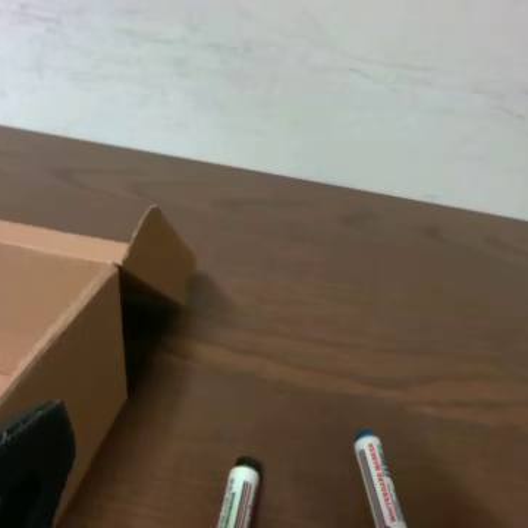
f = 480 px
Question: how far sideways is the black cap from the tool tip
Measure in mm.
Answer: 30mm left

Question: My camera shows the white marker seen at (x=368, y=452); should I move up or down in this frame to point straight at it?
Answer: down

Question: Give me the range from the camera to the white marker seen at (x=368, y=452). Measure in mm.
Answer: ~265mm

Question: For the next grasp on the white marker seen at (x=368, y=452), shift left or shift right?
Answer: right

